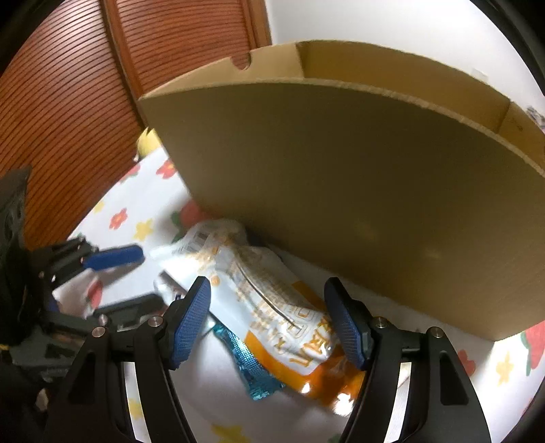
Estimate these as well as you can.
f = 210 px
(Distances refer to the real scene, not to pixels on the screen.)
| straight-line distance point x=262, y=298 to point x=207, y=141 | 8.7cm |
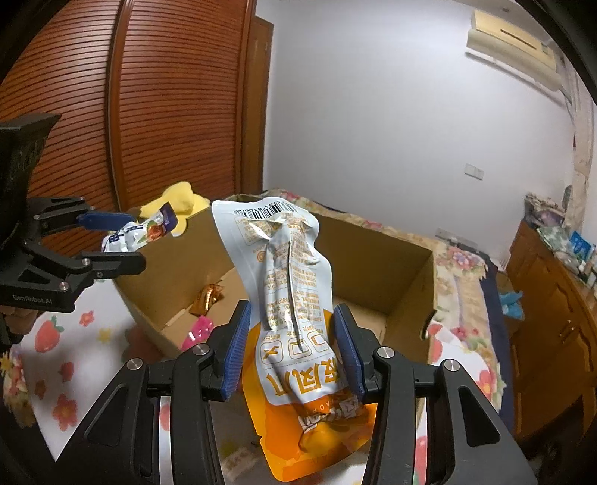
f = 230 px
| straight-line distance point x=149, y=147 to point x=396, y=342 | 97.7cm |
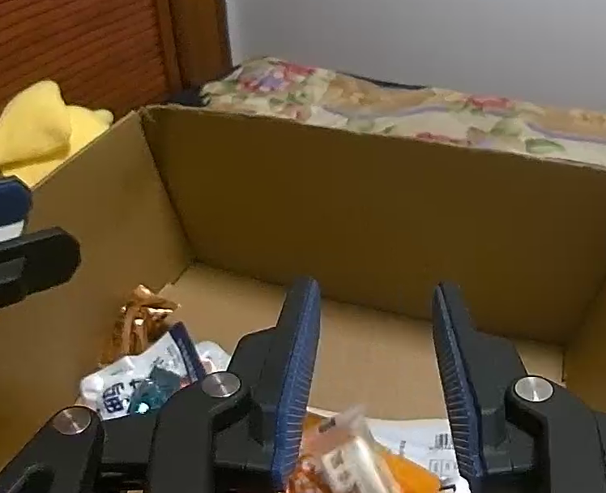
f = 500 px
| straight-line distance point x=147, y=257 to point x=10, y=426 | 14.5cm |
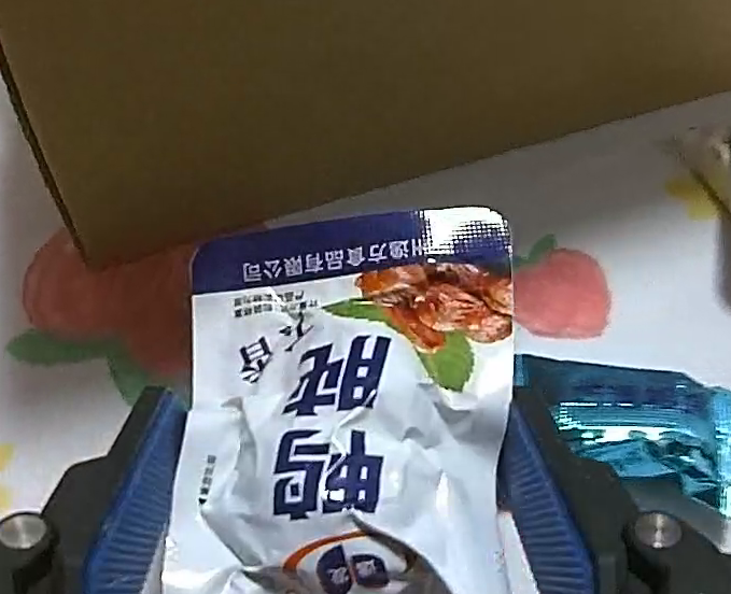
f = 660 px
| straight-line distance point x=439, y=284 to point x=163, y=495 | 6.1cm |
